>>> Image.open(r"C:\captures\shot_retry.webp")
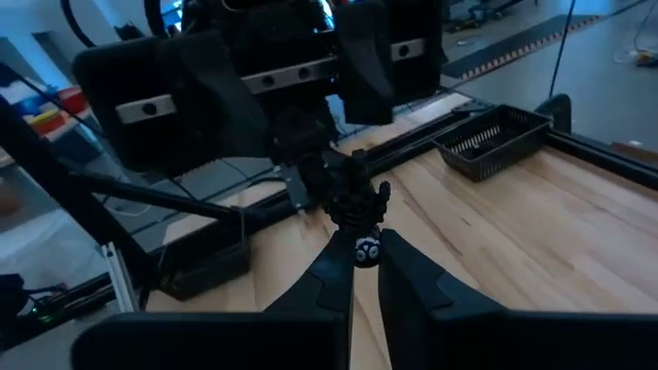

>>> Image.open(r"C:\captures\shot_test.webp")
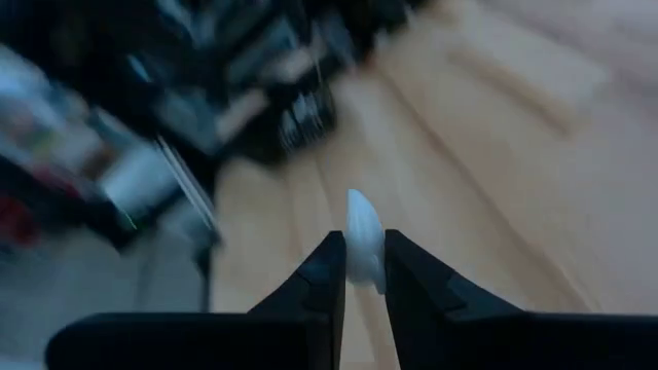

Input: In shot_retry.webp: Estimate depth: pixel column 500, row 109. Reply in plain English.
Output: Around 59.9cm.
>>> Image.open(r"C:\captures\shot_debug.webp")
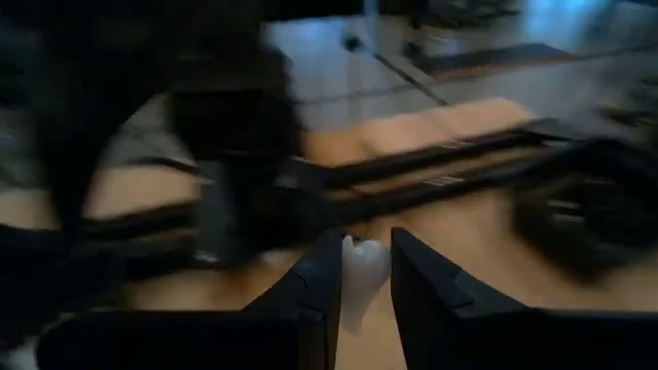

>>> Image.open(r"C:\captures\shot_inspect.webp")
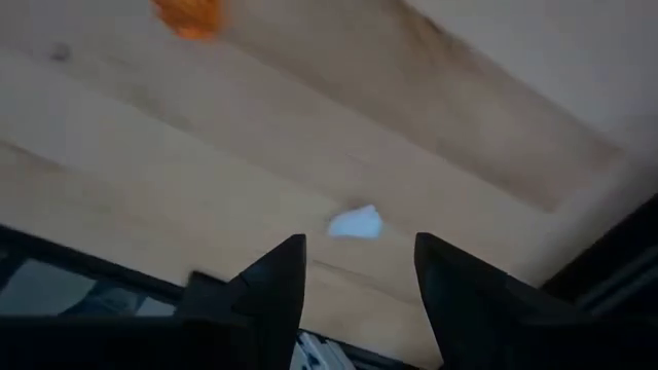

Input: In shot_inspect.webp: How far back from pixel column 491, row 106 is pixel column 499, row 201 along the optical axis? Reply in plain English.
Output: Roughly 2.6cm farther from the camera.
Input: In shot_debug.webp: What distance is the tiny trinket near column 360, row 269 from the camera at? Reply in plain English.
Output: Somewhere near 9.6cm.
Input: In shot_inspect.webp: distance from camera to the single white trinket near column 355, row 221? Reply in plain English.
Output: 17.2cm from the camera.
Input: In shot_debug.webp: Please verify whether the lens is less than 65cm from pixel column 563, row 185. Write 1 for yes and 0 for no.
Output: 1
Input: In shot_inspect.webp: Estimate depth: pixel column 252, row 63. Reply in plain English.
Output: Roughly 13.4cm from the viewpoint.
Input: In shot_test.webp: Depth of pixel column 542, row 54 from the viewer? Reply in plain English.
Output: I'd say 31.3cm.
